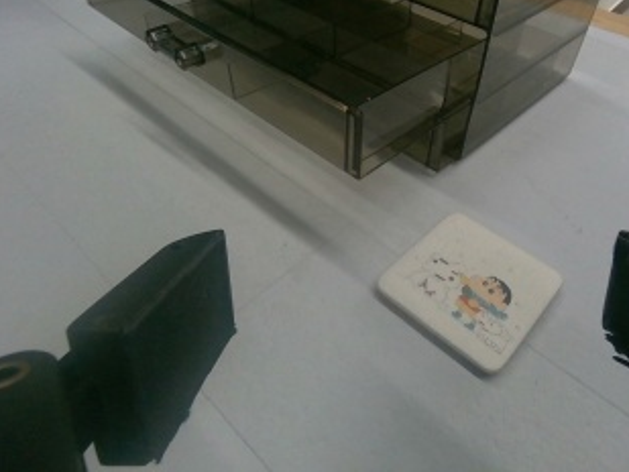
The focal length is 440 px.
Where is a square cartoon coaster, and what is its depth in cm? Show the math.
Position in the image: (467, 283)
Edges: (416, 244), (529, 328)
Span in the image = sqrt((529 - 416)^2 + (328 - 244)^2) = 141 px
Physical span: about 5.8 cm
Distance from the camera = focal length * physical span / span in the image = 440 * 5.8 / 141 = 18.1 cm
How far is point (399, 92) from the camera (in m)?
0.169
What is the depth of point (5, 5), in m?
0.345
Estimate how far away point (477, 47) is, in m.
0.193
